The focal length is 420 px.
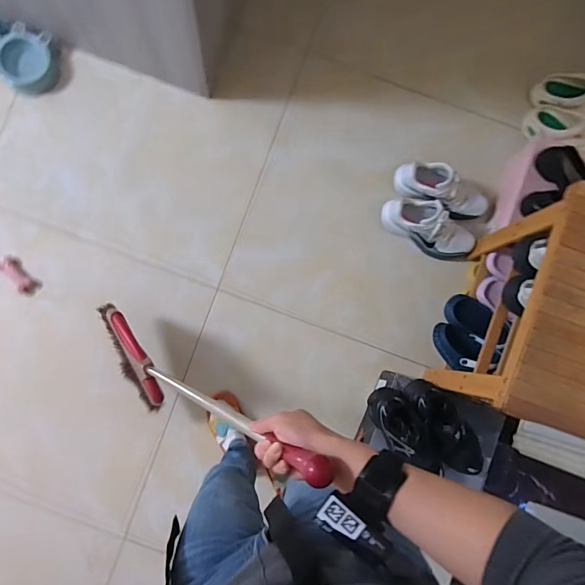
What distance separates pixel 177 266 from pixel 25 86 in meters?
0.708

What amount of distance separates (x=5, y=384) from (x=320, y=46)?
148.4 centimetres

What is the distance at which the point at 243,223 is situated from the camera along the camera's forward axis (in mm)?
1371

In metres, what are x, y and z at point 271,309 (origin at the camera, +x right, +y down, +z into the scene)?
(-0.070, 0.060, 1.357)

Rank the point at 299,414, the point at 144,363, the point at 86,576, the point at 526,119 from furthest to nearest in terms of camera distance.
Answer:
1. the point at 526,119
2. the point at 86,576
3. the point at 144,363
4. the point at 299,414

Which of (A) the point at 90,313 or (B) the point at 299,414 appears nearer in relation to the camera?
(B) the point at 299,414

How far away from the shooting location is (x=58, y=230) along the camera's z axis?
1.283m

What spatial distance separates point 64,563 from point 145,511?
1.052 ft

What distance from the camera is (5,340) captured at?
1283 millimetres

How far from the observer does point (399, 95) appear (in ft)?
4.822

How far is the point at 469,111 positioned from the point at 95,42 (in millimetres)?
1148

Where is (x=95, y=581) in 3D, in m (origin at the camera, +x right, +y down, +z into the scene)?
(-0.631, 0.927, 1.221)

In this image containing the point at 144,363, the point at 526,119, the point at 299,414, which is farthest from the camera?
the point at 526,119

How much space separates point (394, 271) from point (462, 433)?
0.514 m

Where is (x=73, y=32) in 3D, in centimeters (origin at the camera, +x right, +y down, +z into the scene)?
(-63.7, -74.4, 124.8)

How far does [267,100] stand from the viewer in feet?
4.461

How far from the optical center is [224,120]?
4.342 feet

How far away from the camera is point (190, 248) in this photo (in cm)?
134.9

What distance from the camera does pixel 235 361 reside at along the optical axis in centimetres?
132.0

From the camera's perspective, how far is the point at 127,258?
1.302 meters

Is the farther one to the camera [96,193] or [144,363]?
[96,193]

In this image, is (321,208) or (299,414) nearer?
(299,414)

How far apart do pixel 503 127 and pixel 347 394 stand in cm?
95.2
